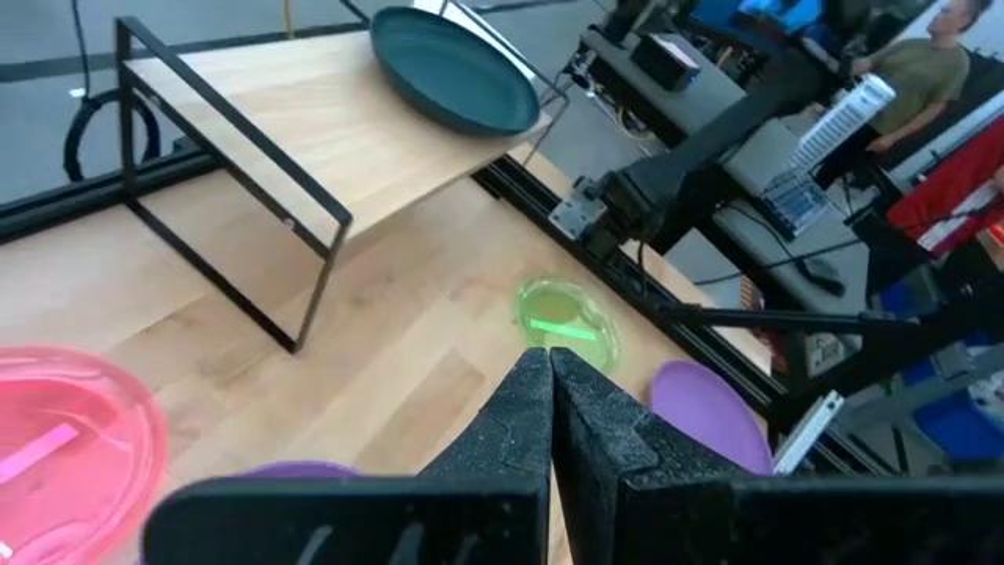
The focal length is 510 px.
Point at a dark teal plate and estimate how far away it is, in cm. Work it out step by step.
Position in the image: (451, 76)
Edge pixels: (370, 28), (535, 123)
Apparent span = √((535 - 370)² + (123 - 28)²) = 190 px
Actual span ≈ 18.4 cm
Depth = focal length × actual span / apparent span = 510 × 18.4 / 190 = 49.4 cm
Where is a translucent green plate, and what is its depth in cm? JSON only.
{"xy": [562, 319], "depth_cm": 64.3}
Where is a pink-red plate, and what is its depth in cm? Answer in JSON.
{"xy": [82, 418], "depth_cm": 33.2}
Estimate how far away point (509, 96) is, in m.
0.555
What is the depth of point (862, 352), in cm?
64.5
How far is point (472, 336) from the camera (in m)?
0.552
